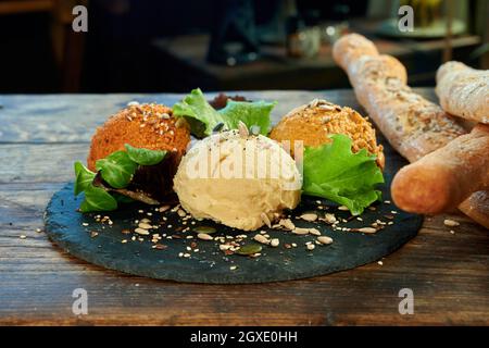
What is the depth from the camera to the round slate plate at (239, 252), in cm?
46.3
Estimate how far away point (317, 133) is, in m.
0.542
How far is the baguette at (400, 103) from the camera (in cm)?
70.4
